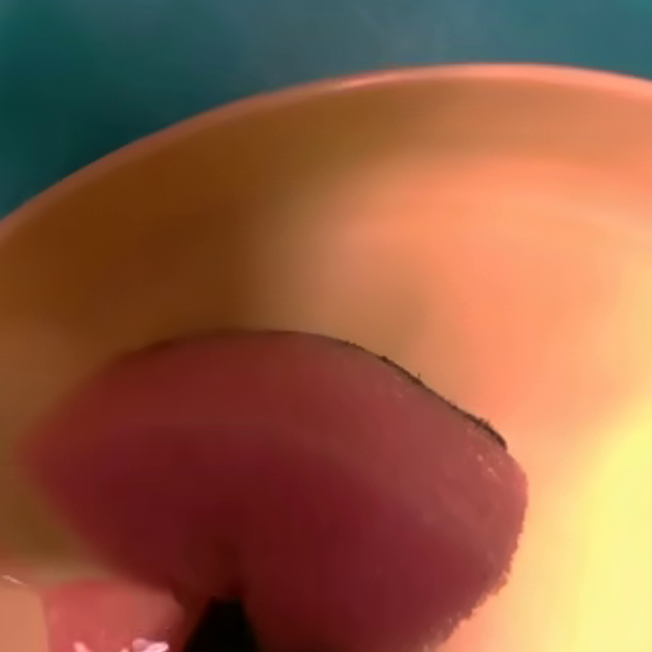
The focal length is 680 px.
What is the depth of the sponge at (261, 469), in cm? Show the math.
True span ~ 6.5 cm
Opposite edges: (94, 381), (491, 591)
Span in pixels = sqrt((491 - 94)**2 + (591 - 381)**2) = 449 px
Distance from the camera = focal length * true span / span in pixels = 680 * 6.5 / 449 = 9.8 cm
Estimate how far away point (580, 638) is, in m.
0.11
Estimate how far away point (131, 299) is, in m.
0.09
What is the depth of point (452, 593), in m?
0.10
